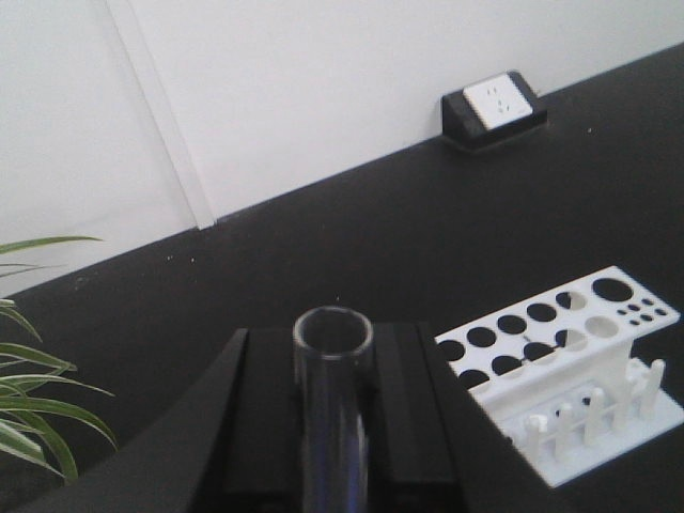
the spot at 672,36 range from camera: 40.7 inches
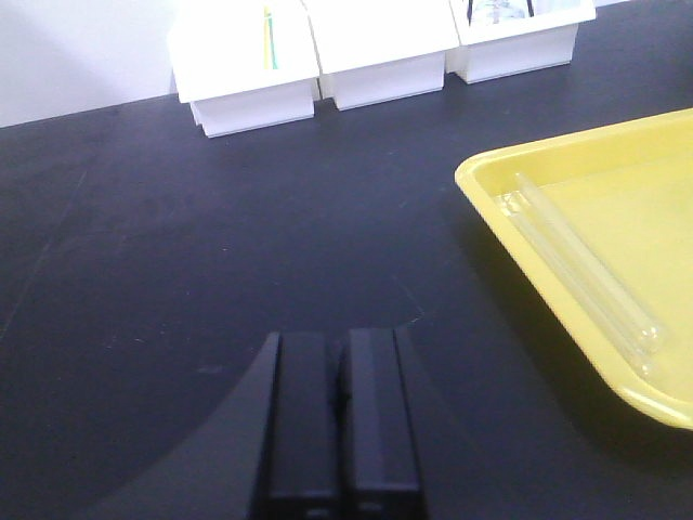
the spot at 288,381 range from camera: 3.8 inches
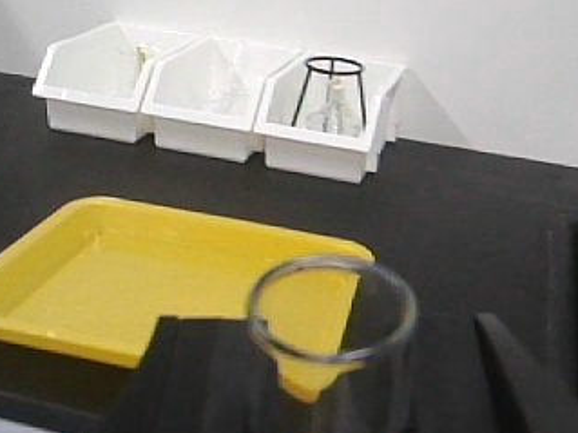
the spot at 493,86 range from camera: 49.8 inches
